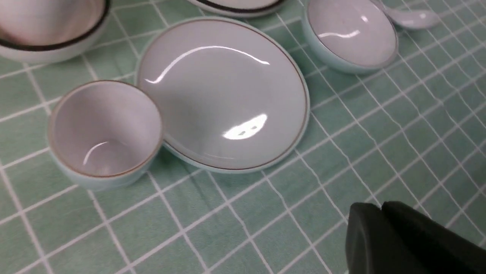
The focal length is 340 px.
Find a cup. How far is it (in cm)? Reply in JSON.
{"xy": [105, 131], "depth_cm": 29.2}
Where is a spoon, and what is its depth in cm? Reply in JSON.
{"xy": [420, 19], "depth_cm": 50.7}
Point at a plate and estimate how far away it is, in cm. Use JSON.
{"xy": [220, 77], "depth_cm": 36.5}
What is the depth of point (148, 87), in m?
0.319
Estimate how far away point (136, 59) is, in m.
0.347
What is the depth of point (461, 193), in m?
0.414
